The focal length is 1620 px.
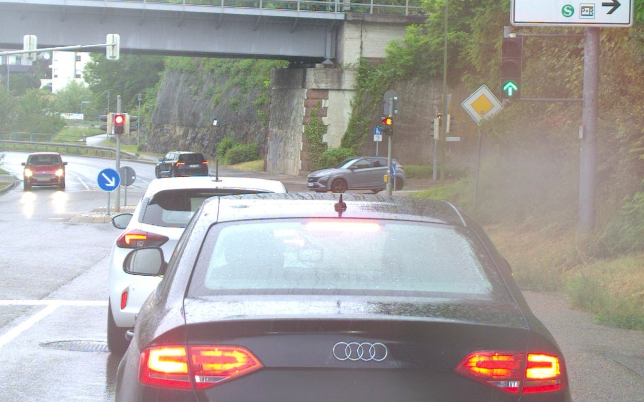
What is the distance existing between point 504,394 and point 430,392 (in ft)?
0.86

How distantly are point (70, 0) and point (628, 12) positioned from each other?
191ft

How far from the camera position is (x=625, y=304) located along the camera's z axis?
16360 millimetres

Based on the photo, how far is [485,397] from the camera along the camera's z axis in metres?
5.56

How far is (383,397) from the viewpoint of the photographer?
220 inches

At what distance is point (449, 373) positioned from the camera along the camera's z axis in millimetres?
5624

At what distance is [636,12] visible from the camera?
21.3m

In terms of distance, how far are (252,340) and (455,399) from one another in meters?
0.72

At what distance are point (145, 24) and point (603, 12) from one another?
195 feet

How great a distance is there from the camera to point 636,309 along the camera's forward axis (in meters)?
15.6

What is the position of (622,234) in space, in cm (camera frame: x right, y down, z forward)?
(347, 39, 1885)

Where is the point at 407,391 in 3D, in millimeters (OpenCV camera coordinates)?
(292, 651, 5568)

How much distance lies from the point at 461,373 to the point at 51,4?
74.1 metres

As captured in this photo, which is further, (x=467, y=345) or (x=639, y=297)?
(x=639, y=297)

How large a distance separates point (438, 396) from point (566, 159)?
71.2ft

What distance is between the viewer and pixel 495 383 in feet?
18.5

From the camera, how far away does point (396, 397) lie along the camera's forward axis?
18.4 feet

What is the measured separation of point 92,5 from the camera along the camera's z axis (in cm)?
7819

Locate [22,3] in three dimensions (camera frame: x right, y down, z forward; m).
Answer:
(-14.42, -9.46, 77.35)
